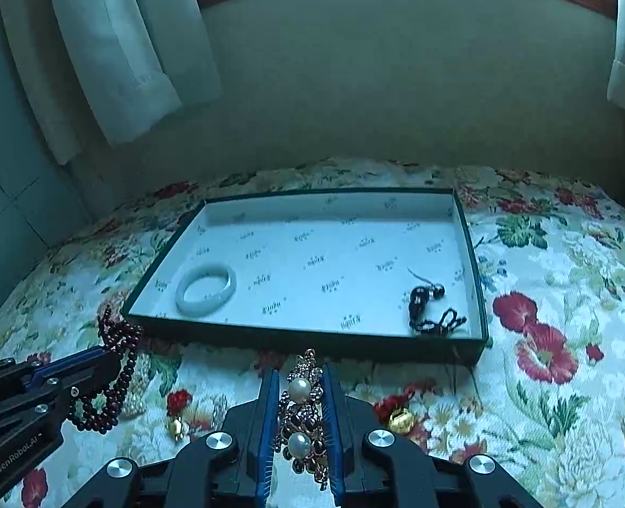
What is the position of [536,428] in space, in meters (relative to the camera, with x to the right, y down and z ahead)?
(0.162, 0.117, 0.169)

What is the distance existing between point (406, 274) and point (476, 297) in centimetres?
8.1

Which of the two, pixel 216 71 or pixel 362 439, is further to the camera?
pixel 216 71

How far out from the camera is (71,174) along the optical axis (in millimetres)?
696

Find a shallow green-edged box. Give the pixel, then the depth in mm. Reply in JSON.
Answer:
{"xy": [297, 336], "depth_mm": 239}

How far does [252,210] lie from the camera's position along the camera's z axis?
1.408 ft

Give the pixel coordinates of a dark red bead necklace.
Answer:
[109, 392]

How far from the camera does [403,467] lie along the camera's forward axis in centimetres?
6.1

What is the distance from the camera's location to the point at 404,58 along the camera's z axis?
0.481 m

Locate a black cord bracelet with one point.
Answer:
(417, 303)

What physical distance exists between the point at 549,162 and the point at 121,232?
83.3 cm

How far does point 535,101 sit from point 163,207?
733mm

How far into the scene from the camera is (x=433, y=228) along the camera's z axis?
0.356 meters

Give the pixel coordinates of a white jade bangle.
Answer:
[207,289]

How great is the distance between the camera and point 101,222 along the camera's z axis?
61.5 cm

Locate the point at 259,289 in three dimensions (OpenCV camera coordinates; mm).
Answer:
(-53, 35, 325)

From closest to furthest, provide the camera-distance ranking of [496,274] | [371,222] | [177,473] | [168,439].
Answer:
[177,473] < [168,439] < [496,274] < [371,222]

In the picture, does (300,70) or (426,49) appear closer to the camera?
(426,49)

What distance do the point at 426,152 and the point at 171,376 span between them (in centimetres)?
55.6

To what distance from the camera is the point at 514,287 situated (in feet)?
0.894

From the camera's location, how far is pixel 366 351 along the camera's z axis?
9.25 inches
